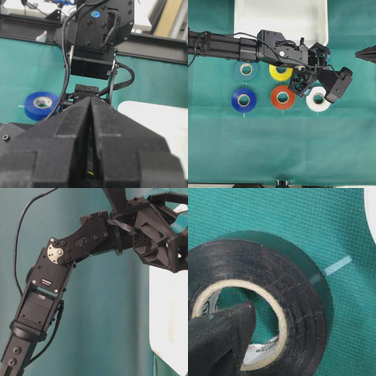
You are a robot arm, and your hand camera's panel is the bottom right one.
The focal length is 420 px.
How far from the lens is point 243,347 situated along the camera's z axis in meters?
0.15

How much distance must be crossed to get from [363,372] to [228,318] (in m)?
0.07

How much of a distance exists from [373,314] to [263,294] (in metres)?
0.05

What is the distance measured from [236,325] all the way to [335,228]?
0.06 meters

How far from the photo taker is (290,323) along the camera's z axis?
160 mm

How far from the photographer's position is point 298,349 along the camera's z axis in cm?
16.3

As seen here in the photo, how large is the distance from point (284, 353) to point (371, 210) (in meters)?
0.06

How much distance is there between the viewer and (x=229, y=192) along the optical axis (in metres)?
0.17

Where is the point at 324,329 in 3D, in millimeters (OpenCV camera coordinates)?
(16, 18, 158)

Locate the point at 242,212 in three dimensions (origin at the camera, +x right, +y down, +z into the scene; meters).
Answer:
(-0.016, -0.028, 0.172)

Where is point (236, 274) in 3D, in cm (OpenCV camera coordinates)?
(-1.7, -0.3, 16.0)

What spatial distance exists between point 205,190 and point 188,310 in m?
0.05

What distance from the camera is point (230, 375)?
0.14 m

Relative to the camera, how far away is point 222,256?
160 millimetres

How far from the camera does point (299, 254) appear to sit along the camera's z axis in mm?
164

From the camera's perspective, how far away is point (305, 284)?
0.15 meters

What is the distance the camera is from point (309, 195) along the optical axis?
0.538ft

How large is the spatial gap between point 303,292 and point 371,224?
1.39 inches
